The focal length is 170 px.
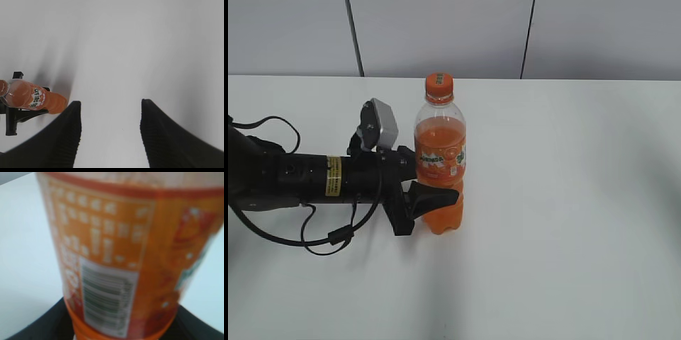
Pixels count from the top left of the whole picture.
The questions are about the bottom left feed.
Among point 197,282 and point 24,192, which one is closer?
point 197,282

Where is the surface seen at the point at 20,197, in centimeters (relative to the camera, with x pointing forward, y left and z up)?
(30.1, 16.1, 9.3)

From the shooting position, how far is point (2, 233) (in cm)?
23.6

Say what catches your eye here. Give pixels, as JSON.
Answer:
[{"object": "label", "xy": [112, 259]}]

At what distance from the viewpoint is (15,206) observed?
28.1 cm

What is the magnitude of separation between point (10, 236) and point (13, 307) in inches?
4.22

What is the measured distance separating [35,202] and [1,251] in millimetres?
119

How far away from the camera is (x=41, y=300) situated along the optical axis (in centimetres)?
17.8

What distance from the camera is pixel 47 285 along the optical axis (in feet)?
0.629

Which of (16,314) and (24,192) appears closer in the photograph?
(16,314)

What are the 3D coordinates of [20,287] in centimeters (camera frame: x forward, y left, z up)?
(18.6, 9.9, -3.9)

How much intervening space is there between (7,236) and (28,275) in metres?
0.074

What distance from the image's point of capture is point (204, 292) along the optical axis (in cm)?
19.8

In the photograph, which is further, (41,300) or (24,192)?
(24,192)

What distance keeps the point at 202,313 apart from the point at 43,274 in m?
0.179

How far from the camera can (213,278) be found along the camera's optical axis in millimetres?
215

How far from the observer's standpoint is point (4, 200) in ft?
0.941

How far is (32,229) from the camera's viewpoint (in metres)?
0.252
